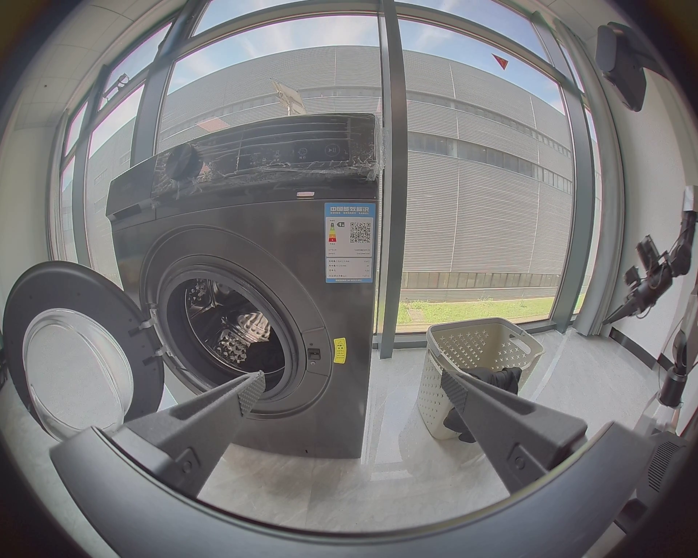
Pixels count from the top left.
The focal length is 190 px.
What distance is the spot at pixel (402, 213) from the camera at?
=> Depth: 28.7 in.
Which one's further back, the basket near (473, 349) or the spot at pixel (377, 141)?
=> The basket near (473, 349), I'd say.
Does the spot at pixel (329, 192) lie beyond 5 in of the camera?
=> Yes.
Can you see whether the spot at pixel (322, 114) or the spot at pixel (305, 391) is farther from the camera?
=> The spot at pixel (305, 391) is further.
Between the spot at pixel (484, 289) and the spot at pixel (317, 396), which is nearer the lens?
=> I'd say the spot at pixel (317, 396).
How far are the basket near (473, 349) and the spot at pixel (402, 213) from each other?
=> I get 24.9 in.
